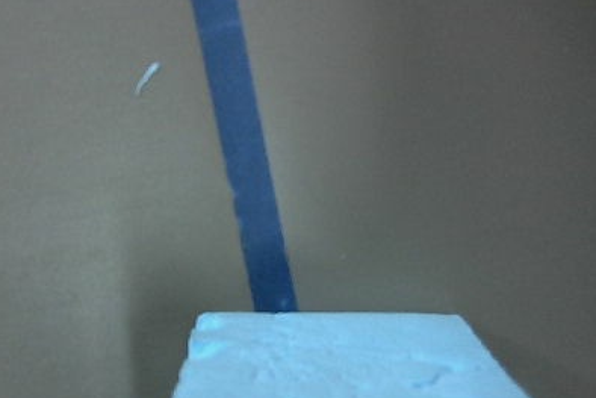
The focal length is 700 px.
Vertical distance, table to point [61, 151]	0.000 m
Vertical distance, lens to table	0.161 m
